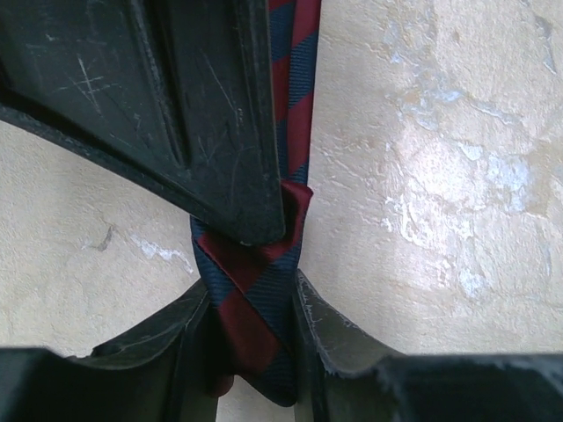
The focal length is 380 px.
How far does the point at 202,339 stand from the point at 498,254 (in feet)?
0.400

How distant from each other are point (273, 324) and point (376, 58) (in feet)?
0.391

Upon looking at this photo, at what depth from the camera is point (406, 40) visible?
0.164 metres

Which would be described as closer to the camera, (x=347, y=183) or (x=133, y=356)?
(x=133, y=356)

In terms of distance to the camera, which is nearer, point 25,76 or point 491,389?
point 491,389

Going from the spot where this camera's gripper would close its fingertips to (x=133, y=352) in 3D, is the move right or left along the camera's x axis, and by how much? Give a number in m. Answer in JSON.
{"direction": "left", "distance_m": 0.018}

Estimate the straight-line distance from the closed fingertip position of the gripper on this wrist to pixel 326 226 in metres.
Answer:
0.034

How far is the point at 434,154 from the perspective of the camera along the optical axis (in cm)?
15.7

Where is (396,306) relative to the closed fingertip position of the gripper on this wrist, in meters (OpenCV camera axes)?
(0.055, 0.013, 0.003)

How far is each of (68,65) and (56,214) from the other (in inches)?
4.09

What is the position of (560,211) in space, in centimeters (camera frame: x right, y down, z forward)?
(11.2, 0.0, 15.2)

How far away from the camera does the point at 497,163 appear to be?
0.156 meters

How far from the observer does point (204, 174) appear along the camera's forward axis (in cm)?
9.6

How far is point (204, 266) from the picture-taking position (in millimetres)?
115

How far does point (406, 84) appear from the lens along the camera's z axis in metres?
0.162

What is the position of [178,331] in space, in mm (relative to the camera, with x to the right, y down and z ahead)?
(-23, 27, 84)

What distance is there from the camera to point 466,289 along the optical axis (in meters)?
0.150

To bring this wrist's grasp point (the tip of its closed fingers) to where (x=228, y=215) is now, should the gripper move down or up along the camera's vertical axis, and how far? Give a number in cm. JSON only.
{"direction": "up", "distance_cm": 2.4}

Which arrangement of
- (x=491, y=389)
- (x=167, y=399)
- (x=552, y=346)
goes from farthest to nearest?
1. (x=552, y=346)
2. (x=167, y=399)
3. (x=491, y=389)

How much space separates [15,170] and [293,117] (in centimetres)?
12.5

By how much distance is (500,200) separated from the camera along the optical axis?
154 mm

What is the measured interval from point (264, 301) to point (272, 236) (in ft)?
0.071

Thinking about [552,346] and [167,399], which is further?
[552,346]

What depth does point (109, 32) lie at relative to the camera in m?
0.077

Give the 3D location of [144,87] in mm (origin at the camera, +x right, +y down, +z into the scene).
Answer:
(-30, -27, 83)

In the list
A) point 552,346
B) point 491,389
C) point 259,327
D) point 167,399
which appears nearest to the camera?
point 491,389

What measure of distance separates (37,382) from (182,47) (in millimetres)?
68
